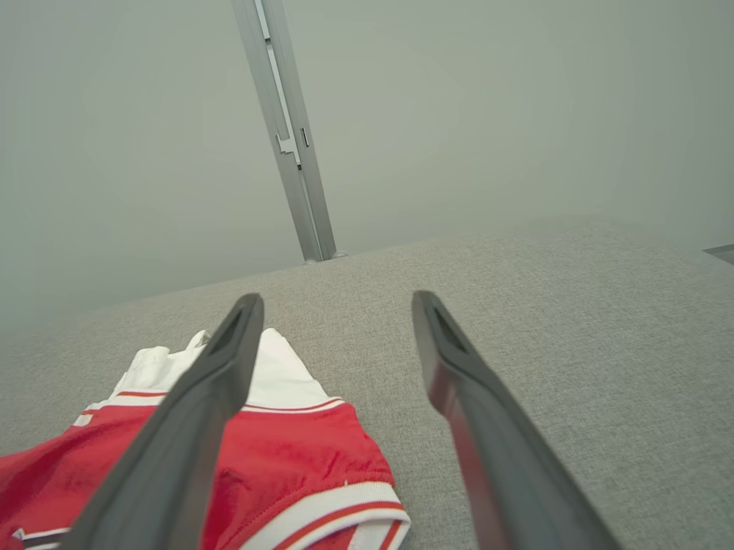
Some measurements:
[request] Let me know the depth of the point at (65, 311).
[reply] about 79.3cm
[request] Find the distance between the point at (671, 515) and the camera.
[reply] about 19.0cm
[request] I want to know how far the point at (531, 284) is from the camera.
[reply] about 37.1cm
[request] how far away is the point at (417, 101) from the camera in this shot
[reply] about 70.4cm
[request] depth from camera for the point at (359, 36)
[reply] about 64.6cm
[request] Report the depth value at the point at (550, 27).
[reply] about 67.5cm
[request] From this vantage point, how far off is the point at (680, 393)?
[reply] about 24.6cm
